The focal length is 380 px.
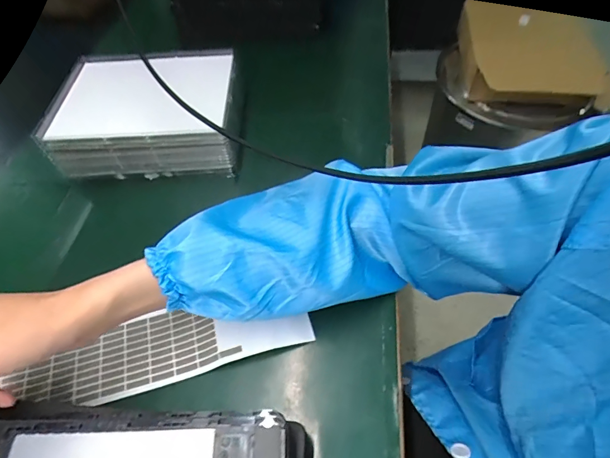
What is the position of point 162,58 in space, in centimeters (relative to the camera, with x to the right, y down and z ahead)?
(-19.3, -22.9, 50.7)

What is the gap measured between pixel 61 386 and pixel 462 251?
349mm

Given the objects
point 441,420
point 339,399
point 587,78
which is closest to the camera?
point 339,399

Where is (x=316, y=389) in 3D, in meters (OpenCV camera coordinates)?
(0.010, 0.134, 0.313)

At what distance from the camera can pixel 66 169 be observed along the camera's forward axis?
0.439 meters

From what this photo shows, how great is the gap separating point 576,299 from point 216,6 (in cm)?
62.0

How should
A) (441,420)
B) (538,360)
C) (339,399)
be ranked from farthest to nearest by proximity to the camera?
1. (441,420)
2. (339,399)
3. (538,360)

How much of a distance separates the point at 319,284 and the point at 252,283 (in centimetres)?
5.3

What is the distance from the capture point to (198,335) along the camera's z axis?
0.342 m

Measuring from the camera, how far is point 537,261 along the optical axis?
240mm

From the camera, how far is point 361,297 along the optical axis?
32.8 centimetres

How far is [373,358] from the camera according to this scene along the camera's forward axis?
1.059 ft

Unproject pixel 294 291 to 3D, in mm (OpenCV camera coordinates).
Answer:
(-8, 49, 294)

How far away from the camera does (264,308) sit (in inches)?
11.52

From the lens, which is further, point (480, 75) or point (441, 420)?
point (480, 75)

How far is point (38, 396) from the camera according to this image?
0.320m

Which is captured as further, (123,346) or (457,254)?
(123,346)

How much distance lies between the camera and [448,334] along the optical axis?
0.949 meters

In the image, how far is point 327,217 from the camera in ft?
1.010

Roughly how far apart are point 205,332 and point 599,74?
0.915m

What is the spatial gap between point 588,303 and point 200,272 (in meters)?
0.249

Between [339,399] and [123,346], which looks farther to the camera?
[123,346]
